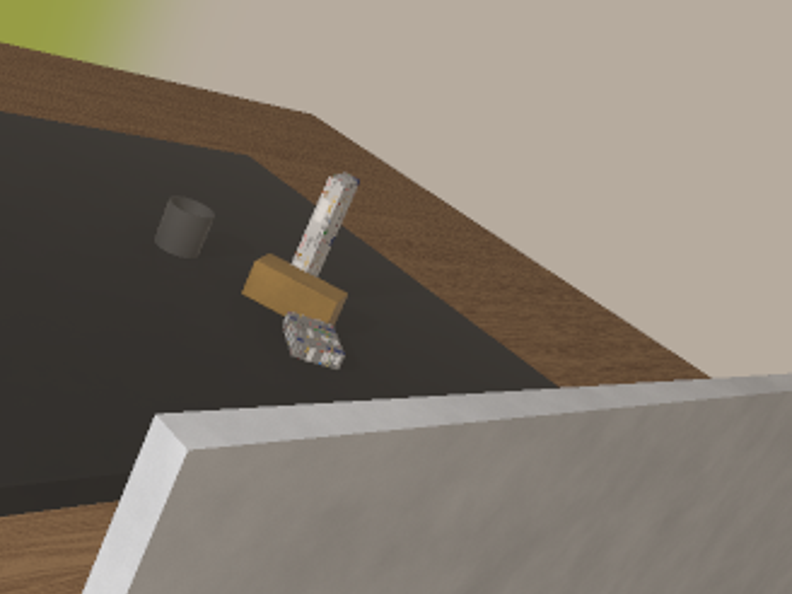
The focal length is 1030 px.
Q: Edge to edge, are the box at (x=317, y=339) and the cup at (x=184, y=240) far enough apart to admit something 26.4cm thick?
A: No.
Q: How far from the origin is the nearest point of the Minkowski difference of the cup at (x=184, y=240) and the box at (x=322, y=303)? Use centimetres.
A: 7.6cm.
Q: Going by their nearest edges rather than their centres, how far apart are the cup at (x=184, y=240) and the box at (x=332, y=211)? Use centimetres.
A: 10.4cm.
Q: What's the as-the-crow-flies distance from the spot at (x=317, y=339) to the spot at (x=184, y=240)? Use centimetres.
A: 21.3cm.
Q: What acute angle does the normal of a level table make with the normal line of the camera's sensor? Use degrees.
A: 72°.
